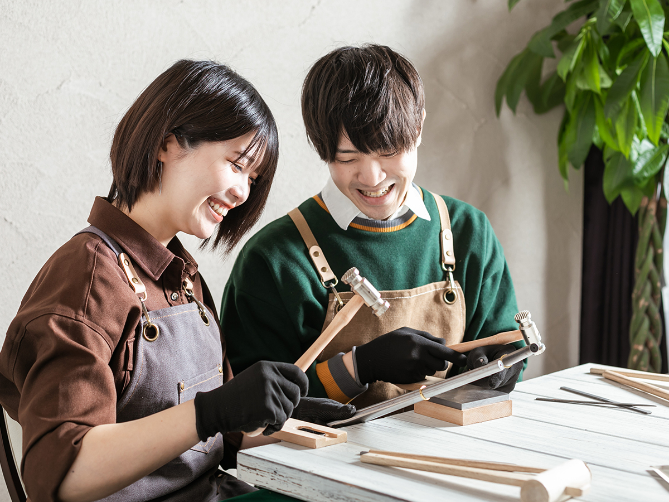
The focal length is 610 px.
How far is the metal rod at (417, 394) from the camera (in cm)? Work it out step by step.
Opposite edges: (336, 426), (532, 351)
Actual span across the view ~ 31.9 cm
Span in the image = sqrt((532 - 336)**2 + (426 - 351)**2) = 210 px
Depth = focal length * actual span / span in the image = 610 * 31.9 / 210 = 92.7 cm
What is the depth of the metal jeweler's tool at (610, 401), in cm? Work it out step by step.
Opposite edges: (560, 387), (651, 413)
Actual span across the view ~ 16.6 cm
Span in the image = sqrt((651 - 560)**2 + (413 - 387)**2) = 95 px
Depth = focal length * actual span / span in the image = 610 * 16.6 / 95 = 106.6 cm
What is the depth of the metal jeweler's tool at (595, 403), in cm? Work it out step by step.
Opposite edges: (536, 397), (654, 406)
Actual span across the view ~ 20.5 cm
Span in the image = sqrt((654 - 536)**2 + (406 - 397)**2) = 118 px
Depth = focal length * actual span / span in the image = 610 * 20.5 / 118 = 106.0 cm
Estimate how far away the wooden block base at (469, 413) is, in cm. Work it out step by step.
Opposite edges: (414, 411), (512, 410)
Actual span across the view ~ 15.5 cm
Span in the image = sqrt((512 - 414)**2 + (411 - 410)**2) = 98 px
Depth = focal length * actual span / span in the image = 610 * 15.5 / 98 = 96.5 cm
